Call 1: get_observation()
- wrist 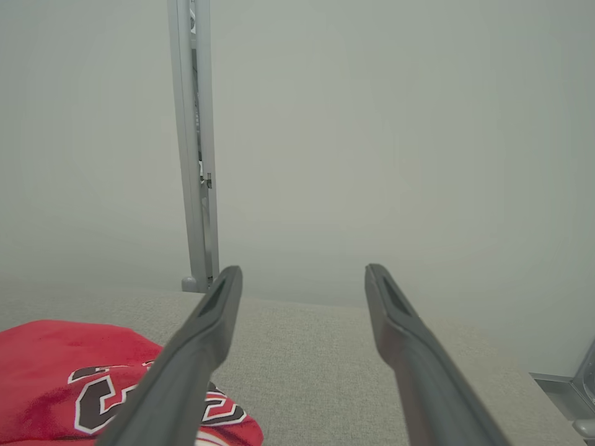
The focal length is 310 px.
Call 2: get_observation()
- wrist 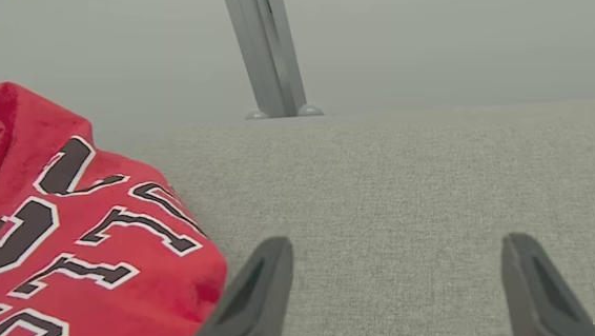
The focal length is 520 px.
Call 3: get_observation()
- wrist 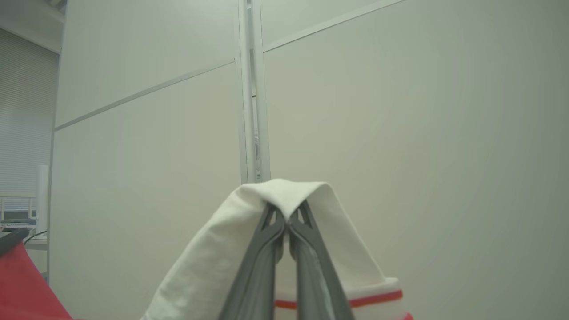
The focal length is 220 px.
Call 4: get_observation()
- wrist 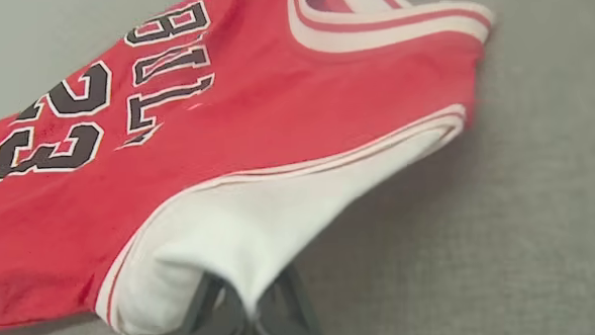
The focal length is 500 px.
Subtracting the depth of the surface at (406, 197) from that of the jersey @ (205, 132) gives 5.2 centimetres.
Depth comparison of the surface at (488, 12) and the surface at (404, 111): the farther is the surface at (488, 12).
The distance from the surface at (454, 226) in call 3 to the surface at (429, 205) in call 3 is 5.1 centimetres.
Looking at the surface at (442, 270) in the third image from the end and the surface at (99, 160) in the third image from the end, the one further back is the surface at (99, 160) in the third image from the end.
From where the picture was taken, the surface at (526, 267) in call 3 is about 32.0 centimetres away.
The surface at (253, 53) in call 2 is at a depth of 72.9 centimetres.
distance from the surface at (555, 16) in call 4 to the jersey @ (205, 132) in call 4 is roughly 14.4 centimetres
